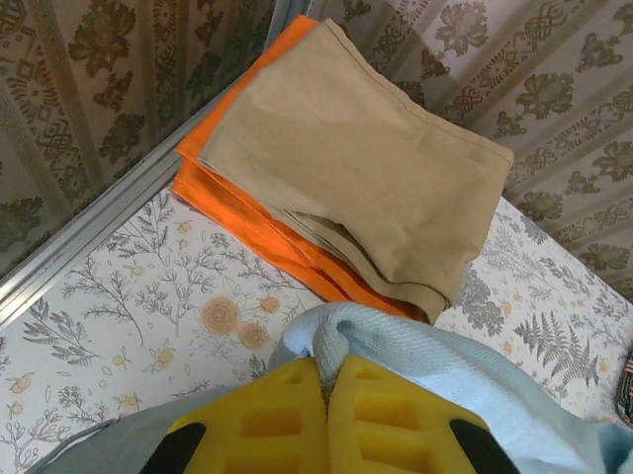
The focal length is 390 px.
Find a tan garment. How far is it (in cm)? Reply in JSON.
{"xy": [394, 188], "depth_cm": 45.0}
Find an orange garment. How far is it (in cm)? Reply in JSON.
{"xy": [201, 187], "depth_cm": 42.6}
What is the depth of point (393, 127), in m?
0.467
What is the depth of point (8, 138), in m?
0.289
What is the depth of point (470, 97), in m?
0.554
